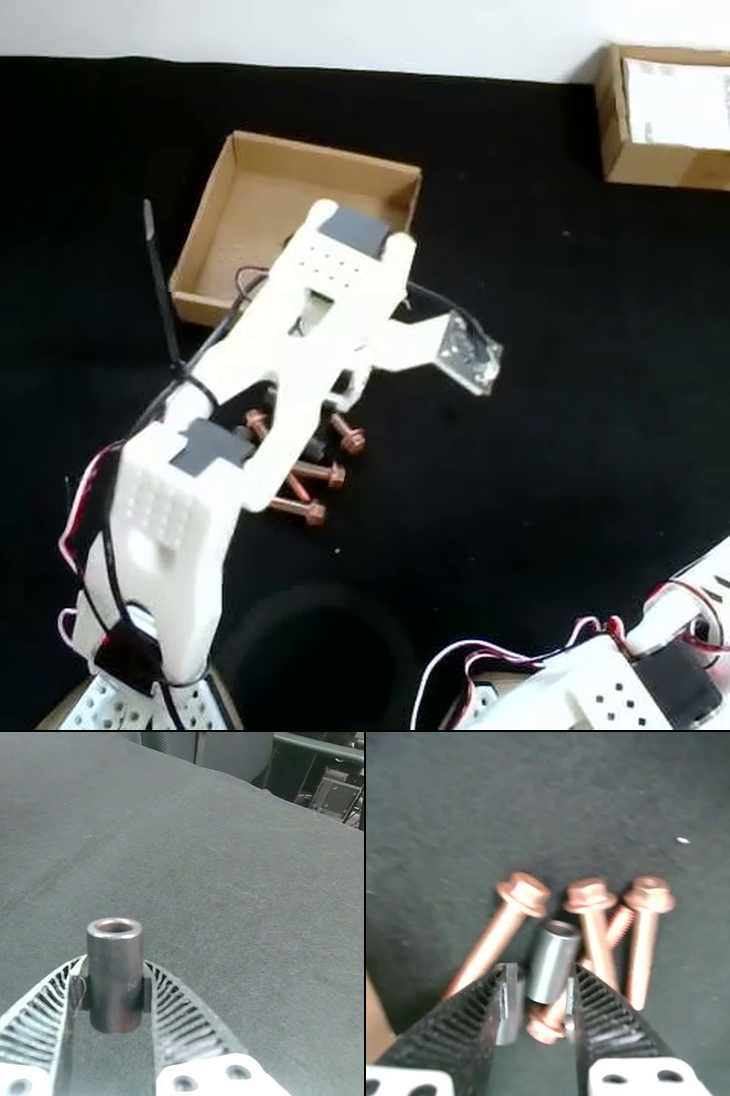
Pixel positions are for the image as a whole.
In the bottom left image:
> If you measured the dark sleeve at (114, 968) with a tape, what would you get along its longest side?
Options: 4 cm | 8 cm
4 cm
> Edge to edge, how wide is the dark sleeve at (114, 968)? [centimeters] Roughly is fine.
2 cm
> What distance is the dark sleeve at (114, 968) from the camera at?
Options: 11 cm | 24 cm
11 cm
